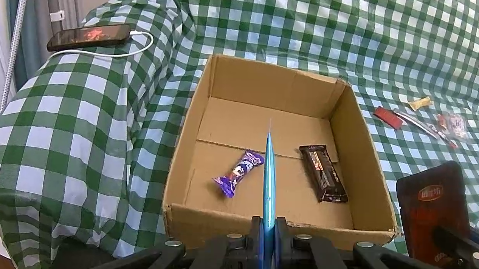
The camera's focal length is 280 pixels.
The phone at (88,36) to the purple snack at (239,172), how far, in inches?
Roughly 14.5 inches in a straight line.
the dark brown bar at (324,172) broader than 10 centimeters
No
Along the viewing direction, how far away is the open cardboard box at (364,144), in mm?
Roughly 447 millimeters.
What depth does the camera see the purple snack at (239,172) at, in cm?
Depth: 42.0 centimeters.
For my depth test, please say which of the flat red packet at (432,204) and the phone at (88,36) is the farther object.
Farther: the phone
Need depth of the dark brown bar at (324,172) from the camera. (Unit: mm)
I'd say 475 millimeters.
